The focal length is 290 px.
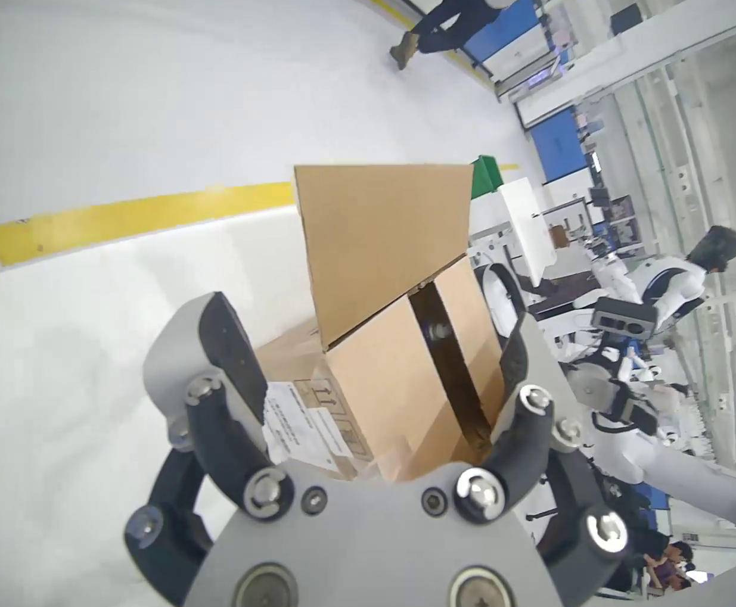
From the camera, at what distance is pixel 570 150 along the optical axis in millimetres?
4830

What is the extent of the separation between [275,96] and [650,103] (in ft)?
20.09

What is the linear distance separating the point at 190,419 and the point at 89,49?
1314 mm

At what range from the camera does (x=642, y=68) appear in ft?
11.75

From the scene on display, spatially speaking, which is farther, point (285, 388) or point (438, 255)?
point (438, 255)

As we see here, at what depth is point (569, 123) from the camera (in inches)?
184.32

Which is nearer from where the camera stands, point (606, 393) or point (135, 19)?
point (606, 393)

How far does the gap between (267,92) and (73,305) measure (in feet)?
4.51

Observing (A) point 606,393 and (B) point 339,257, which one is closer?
(B) point 339,257

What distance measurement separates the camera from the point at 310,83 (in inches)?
56.16

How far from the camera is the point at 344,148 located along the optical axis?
1528 millimetres

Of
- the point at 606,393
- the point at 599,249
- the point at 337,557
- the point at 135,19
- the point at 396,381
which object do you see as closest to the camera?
the point at 337,557

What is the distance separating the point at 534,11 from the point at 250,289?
15.592 ft

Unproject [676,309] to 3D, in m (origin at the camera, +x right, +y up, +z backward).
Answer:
(1.555, -0.032, -1.297)

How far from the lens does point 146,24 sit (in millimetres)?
885

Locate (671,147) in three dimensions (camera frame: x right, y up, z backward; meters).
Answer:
(4.945, 2.555, -4.025)

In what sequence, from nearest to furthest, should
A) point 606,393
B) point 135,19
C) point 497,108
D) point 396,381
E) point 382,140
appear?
point 396,381, point 606,393, point 135,19, point 382,140, point 497,108

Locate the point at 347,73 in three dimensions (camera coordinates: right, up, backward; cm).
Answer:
(-12.8, 141.0, -168.3)

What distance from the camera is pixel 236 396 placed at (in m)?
0.08

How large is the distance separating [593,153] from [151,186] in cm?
645.8

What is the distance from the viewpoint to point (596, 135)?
4.62 meters

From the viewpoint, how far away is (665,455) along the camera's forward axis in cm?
47.2

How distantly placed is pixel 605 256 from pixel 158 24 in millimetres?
2175
